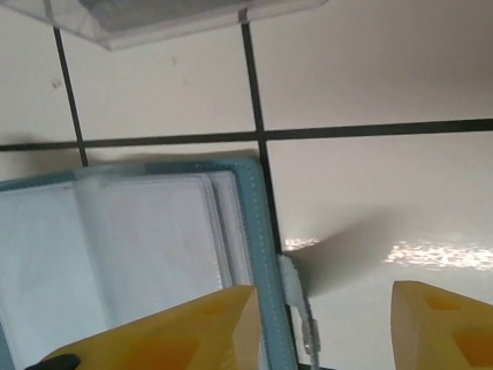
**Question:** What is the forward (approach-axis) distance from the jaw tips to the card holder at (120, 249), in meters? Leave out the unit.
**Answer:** 0.090

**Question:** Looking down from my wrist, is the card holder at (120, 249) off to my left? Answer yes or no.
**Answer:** Yes.

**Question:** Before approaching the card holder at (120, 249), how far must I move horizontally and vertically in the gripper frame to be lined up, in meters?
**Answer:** left by 0.089, then down by 0.061

